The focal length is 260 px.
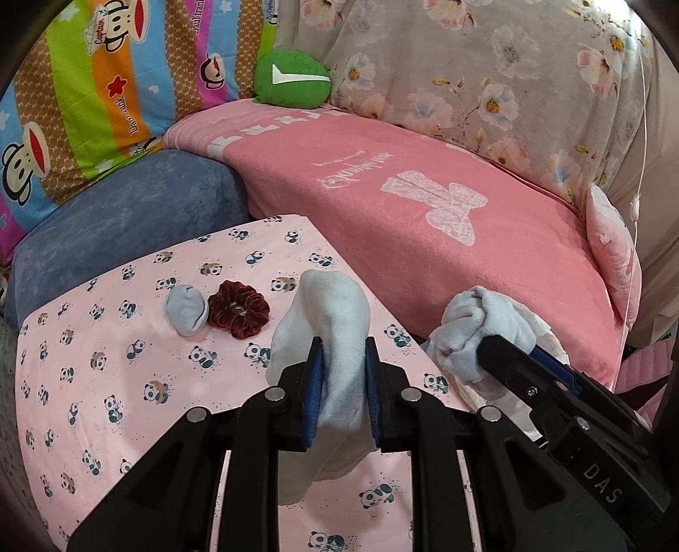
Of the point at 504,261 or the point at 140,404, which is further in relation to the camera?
the point at 504,261

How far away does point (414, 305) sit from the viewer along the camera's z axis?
505 mm

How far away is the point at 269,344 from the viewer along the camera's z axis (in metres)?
0.295

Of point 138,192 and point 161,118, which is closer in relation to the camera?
point 138,192

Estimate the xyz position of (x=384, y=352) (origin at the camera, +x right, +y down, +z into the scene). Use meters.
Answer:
(0.048, 0.092, 0.312)

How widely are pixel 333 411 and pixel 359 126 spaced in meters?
0.940

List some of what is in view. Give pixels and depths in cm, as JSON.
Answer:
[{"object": "white sock", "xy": [326, 314], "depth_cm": 10.9}, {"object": "small sock", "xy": [185, 308], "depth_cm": 24.6}, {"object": "scrunchie", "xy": [238, 307], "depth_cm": 30.6}]

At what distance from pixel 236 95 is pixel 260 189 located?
64.0cm

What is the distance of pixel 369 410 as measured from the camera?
8.4 centimetres

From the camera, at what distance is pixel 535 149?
669 mm

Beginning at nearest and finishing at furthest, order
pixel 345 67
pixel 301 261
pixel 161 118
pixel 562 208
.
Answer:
pixel 301 261, pixel 161 118, pixel 562 208, pixel 345 67

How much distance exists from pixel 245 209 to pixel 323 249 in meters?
0.415

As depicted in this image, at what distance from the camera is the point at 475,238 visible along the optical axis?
44.8 centimetres

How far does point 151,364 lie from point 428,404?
12.45 inches

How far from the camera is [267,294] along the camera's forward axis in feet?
1.125

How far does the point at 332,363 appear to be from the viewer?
0.325 ft

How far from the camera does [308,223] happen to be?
46.9 centimetres

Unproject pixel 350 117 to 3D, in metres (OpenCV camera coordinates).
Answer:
(0.021, -0.641, 0.902)
